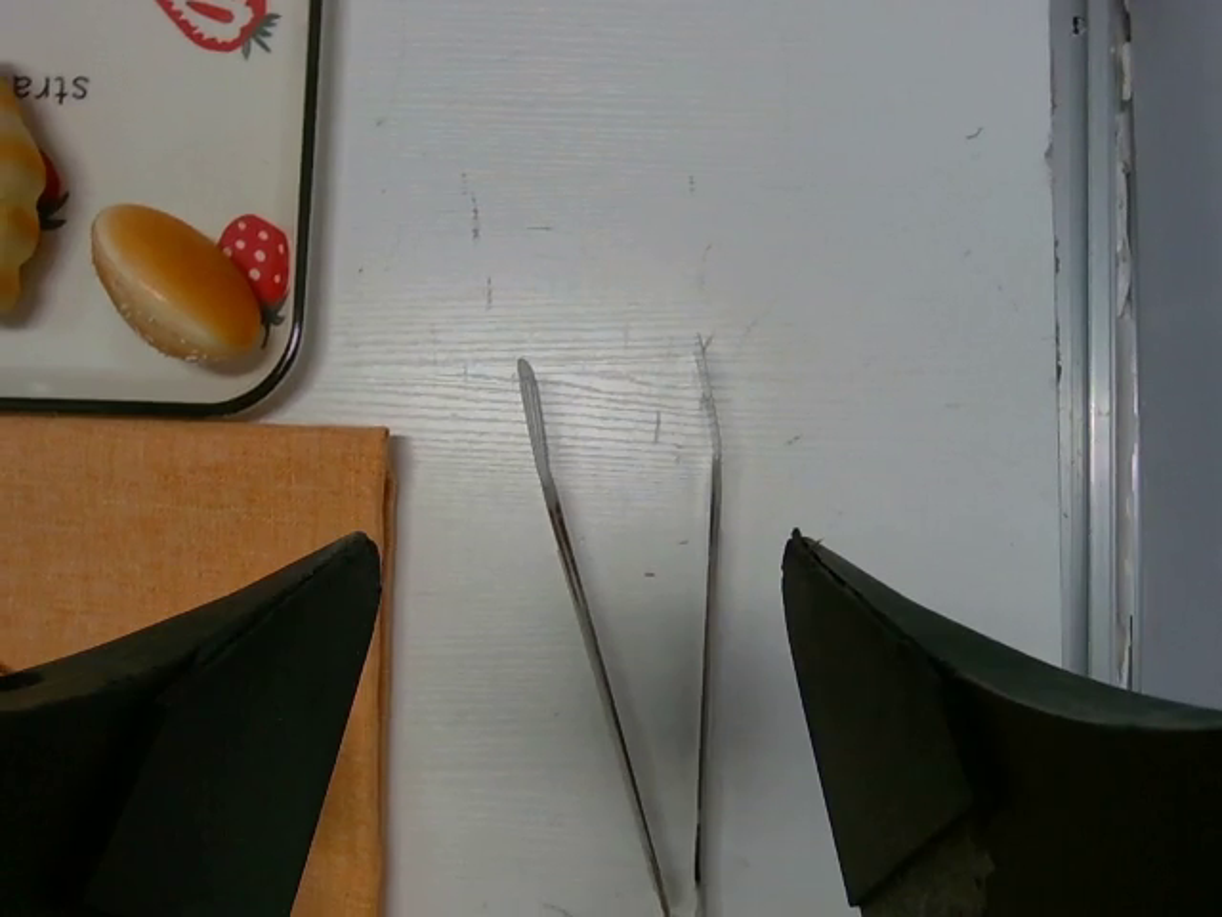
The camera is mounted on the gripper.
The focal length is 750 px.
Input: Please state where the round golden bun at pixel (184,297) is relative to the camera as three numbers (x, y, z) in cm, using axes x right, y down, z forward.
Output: (-18.1, -7.3, 31.3)
